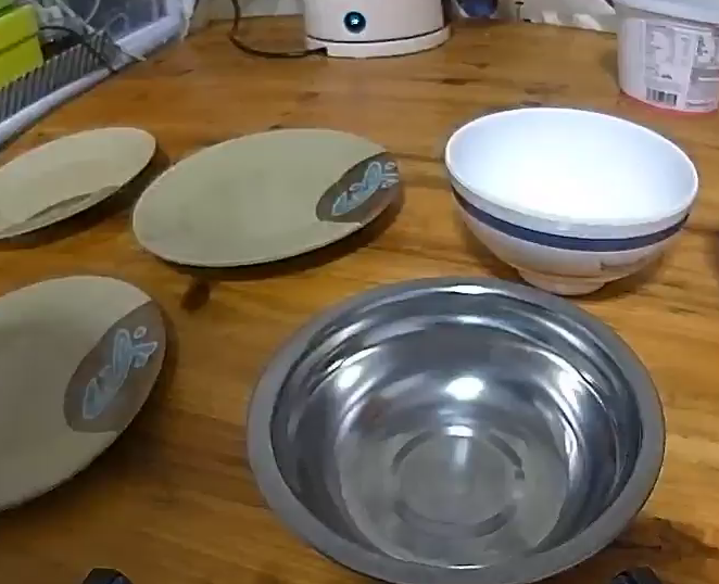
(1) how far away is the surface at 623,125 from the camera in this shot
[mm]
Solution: 307 millimeters
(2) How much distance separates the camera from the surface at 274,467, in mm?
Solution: 186 millimeters
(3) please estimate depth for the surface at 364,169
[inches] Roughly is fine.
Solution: 15 inches
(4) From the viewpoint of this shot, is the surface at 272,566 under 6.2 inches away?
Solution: No
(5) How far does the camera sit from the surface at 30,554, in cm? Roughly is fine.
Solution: 21 centimeters
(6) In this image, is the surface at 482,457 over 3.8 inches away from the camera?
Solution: Yes
